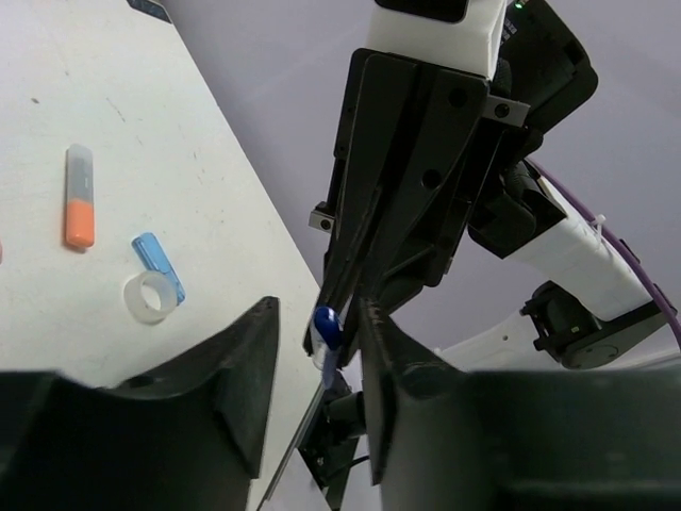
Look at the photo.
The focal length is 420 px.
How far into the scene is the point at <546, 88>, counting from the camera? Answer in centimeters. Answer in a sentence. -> The point at <546, 88> appears at a camera distance of 23.6cm.
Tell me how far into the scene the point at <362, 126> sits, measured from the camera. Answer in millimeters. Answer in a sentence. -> The point at <362, 126> lies at roughly 175mm from the camera.
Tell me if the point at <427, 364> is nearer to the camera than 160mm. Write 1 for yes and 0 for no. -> 1
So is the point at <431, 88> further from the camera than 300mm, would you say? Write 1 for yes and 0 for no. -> 0
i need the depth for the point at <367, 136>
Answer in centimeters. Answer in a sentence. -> The distance from the camera to the point at <367, 136> is 17.5cm.
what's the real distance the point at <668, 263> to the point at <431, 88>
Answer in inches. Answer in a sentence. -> Measured point to point, the point at <668, 263> and the point at <431, 88> are 29.5in apart.
